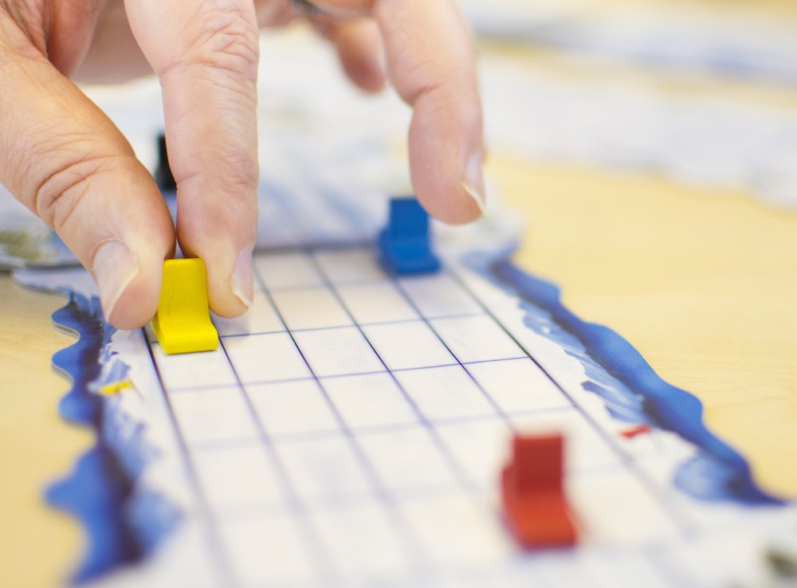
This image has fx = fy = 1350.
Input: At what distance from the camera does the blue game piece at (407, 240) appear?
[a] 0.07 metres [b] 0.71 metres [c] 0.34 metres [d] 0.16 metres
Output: c
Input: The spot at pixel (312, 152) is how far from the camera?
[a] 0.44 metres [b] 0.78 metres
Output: a
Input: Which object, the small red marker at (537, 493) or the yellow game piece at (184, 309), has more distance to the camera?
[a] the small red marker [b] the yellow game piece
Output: b
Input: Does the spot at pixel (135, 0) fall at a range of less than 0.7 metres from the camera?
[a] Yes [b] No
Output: a
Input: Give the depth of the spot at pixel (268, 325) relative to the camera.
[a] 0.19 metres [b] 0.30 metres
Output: b
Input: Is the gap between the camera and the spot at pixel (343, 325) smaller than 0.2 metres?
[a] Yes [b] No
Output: b
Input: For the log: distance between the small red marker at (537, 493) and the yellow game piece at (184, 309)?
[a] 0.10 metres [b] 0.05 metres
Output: a
